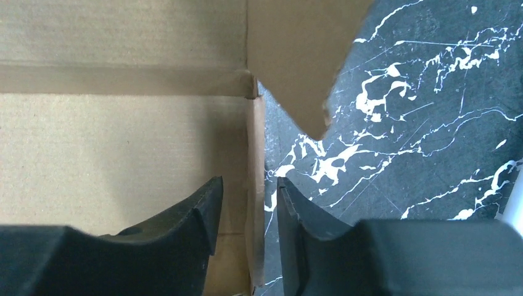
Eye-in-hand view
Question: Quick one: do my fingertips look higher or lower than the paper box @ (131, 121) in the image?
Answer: lower

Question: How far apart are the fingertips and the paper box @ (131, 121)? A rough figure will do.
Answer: approx. 8 centimetres

